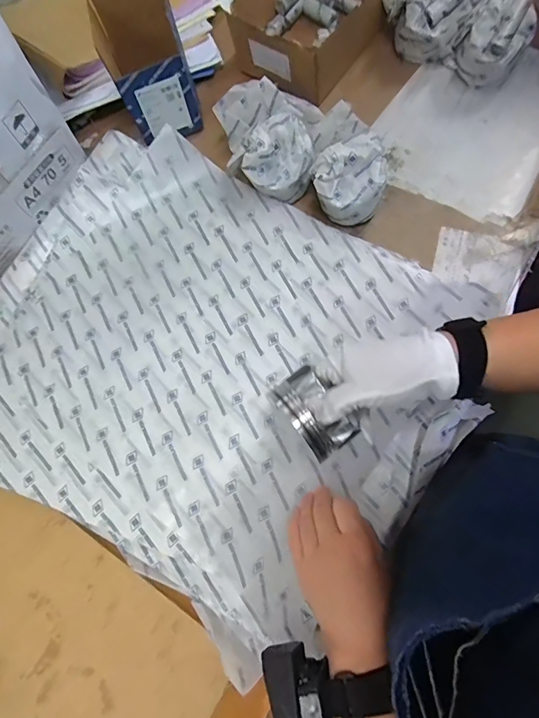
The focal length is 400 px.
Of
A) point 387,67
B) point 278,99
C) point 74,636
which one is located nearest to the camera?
point 74,636

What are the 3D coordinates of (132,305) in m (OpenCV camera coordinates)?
(-0.177, -0.069, 0.518)

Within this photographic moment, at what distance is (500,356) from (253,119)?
1.461 feet

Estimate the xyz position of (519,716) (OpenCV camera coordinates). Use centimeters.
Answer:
(11.0, 15.7, 17.6)

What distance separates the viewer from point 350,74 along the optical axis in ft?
2.01

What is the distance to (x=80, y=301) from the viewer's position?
1.731 ft

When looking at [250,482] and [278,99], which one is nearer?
[250,482]

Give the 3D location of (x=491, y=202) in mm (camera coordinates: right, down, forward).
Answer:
(299, -211, 540)

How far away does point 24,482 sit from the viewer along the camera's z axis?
46.4cm

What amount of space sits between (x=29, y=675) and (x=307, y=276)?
538 millimetres

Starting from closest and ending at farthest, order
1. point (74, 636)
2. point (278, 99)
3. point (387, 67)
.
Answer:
point (74, 636)
point (278, 99)
point (387, 67)

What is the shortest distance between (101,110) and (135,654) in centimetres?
74.6

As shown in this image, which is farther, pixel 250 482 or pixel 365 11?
pixel 365 11

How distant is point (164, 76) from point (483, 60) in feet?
1.43

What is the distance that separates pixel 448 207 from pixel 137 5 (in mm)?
470

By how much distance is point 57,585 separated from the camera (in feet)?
1.47

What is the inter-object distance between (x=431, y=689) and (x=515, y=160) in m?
0.64

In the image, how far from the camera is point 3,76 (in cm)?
43.0

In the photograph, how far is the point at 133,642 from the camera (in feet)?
1.39

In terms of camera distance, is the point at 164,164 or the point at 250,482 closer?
the point at 250,482

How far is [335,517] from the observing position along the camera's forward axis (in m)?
0.34

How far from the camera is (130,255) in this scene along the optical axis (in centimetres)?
54.0

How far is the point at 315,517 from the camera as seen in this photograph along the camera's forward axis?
13.70 inches
